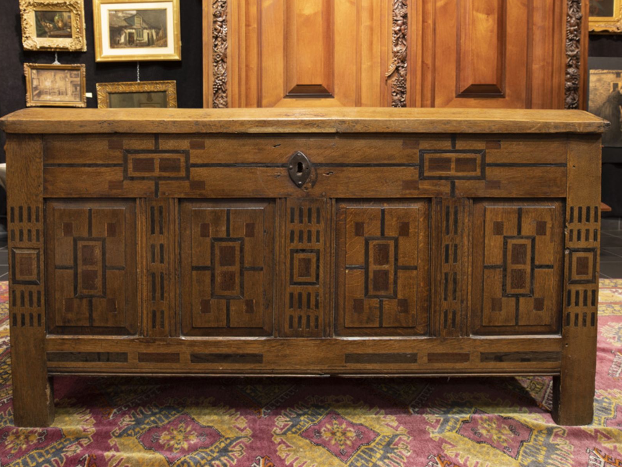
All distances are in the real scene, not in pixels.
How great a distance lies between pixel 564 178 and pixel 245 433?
123cm

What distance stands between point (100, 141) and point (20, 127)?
0.23 metres

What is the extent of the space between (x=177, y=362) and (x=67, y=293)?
0.40m

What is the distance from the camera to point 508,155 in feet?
5.18

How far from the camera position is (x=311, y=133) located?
1.55m

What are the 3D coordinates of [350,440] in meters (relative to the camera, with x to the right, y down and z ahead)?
(0.12, 0.61, 1.55)

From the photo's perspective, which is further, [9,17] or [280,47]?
[9,17]

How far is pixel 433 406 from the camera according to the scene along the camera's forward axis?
5.84 feet

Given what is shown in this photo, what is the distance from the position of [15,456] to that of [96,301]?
47 cm

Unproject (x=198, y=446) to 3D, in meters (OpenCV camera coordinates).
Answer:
(-0.33, 0.62, 1.50)

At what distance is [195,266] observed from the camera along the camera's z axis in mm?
1589

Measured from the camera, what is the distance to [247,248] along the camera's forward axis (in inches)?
62.5

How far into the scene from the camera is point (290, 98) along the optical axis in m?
3.36

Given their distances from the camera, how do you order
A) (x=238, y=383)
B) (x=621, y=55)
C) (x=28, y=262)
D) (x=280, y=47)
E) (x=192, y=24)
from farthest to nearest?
(x=621, y=55), (x=192, y=24), (x=280, y=47), (x=238, y=383), (x=28, y=262)

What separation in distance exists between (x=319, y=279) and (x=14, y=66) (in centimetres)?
477

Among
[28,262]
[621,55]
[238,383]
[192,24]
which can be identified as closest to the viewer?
[28,262]

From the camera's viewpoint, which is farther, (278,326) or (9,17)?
(9,17)

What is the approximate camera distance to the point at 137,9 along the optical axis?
4.65 meters

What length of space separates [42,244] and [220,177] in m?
0.57

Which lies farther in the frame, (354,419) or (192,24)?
(192,24)

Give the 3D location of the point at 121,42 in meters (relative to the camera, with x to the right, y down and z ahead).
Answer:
(-1.73, -1.75, 4.73)

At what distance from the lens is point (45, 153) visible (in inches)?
60.1

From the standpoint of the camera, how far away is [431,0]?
332cm
